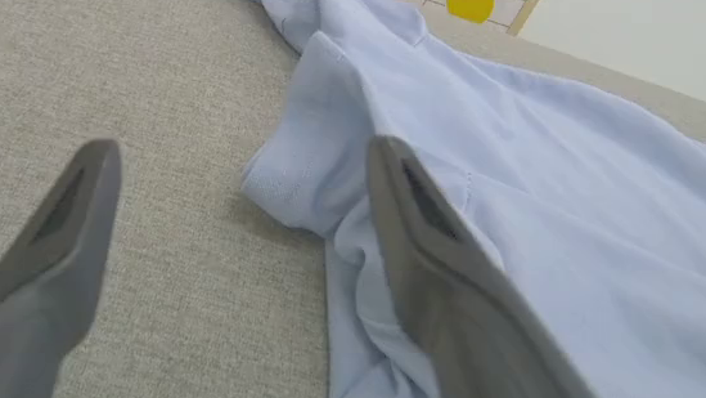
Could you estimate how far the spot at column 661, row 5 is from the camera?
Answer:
From where the picture was taken, the spot at column 661, row 5 is about 1258 mm away.
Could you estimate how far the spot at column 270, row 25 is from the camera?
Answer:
From where the picture was taken, the spot at column 270, row 25 is about 382 mm away.
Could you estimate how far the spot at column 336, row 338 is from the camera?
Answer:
From where the picture was taken, the spot at column 336, row 338 is about 244 mm away.
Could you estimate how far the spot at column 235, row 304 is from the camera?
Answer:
From where the picture was taken, the spot at column 235, row 304 is about 239 mm away.
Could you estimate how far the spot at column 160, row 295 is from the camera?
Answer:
From where the picture was taken, the spot at column 160, row 295 is about 228 mm away.
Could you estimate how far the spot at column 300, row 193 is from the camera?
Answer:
From where the picture was taken, the spot at column 300, row 193 is about 254 mm away.
